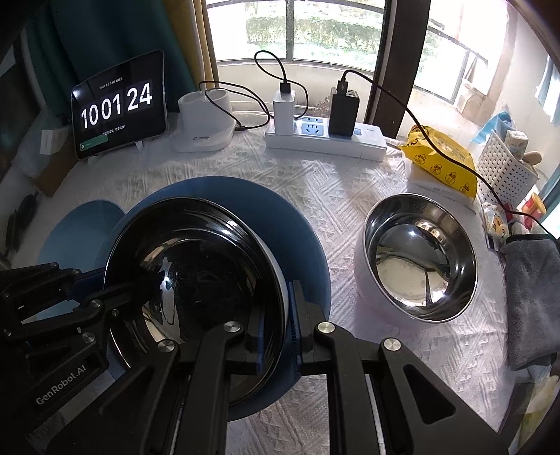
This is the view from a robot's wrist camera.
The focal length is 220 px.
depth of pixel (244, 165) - 12in
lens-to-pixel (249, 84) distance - 60in
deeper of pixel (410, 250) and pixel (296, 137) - pixel (296, 137)
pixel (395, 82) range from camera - 12in
